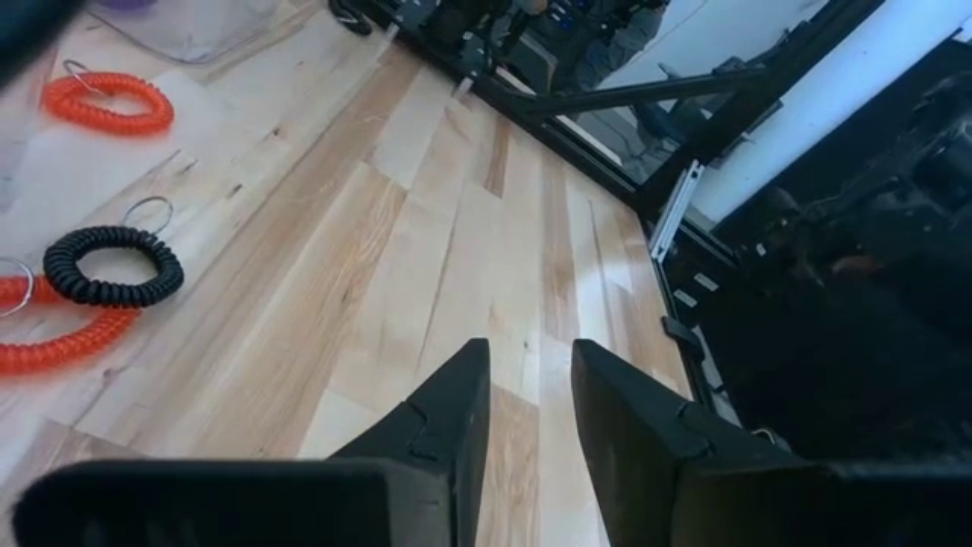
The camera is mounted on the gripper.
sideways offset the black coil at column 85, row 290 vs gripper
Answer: left by 164 mm
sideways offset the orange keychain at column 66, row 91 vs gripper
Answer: left by 231 mm
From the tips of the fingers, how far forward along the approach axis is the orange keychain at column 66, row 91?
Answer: around 174 mm
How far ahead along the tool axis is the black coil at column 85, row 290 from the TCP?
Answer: around 75 mm
